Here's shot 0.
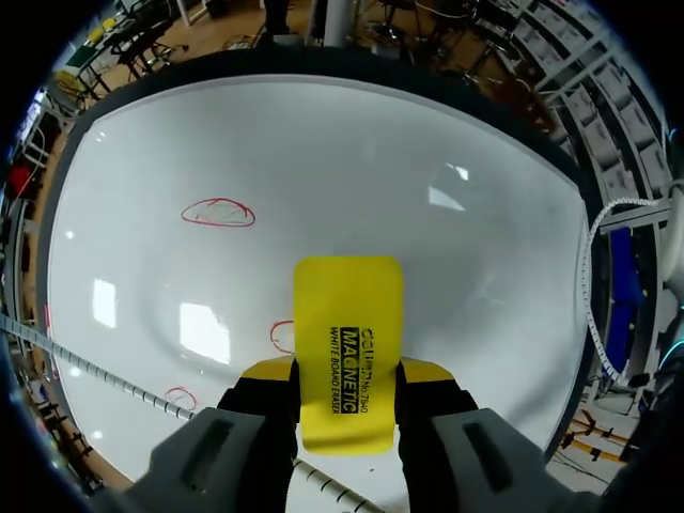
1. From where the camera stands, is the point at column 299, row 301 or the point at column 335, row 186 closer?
point at column 299, row 301
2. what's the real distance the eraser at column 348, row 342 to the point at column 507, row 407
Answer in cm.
22.6
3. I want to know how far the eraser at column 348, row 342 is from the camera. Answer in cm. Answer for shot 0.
9.7
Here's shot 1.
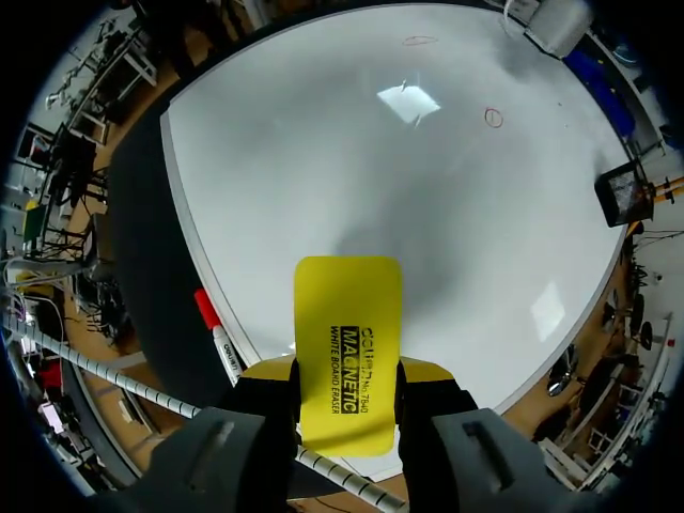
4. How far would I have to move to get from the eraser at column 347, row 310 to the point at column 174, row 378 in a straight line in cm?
24.0
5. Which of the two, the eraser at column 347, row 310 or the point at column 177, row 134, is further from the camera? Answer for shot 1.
point at column 177, row 134
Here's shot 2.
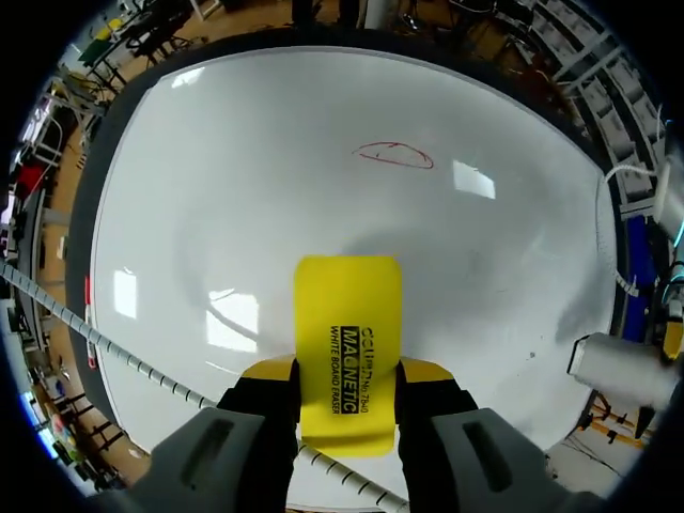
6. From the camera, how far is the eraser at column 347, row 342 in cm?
10.0
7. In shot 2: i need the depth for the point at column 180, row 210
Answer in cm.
16.1
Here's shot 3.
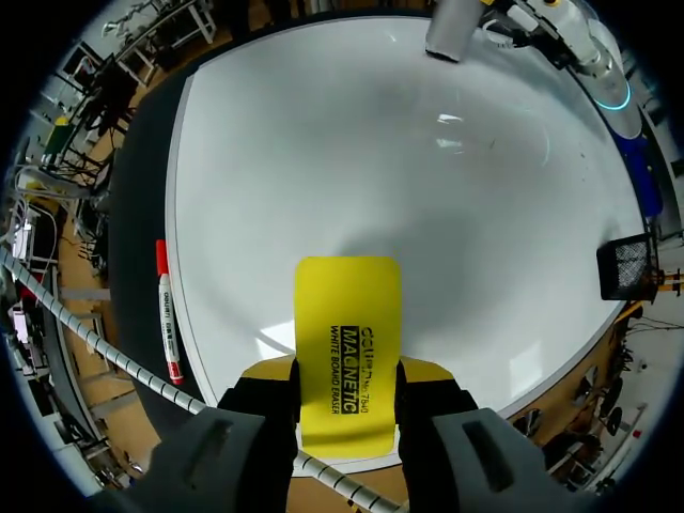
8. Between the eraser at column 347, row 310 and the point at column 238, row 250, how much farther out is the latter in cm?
6.7
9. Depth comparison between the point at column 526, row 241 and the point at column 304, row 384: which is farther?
point at column 526, row 241
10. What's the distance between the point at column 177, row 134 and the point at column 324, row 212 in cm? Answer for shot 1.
24.0
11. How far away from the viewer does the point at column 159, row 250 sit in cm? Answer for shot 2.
15.8
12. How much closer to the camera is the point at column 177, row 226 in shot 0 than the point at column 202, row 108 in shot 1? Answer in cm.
5.5
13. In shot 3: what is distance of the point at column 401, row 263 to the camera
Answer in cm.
16.5
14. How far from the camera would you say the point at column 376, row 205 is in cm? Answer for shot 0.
16.2
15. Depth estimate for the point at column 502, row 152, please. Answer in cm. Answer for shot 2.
18.1
